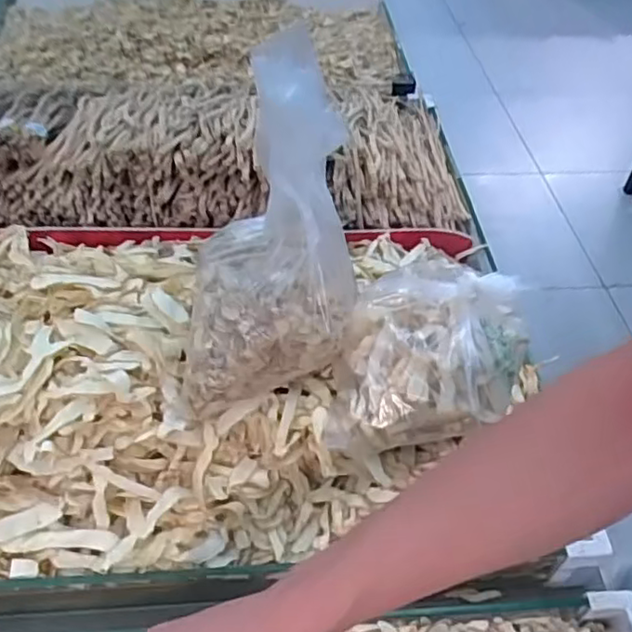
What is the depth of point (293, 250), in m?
0.454
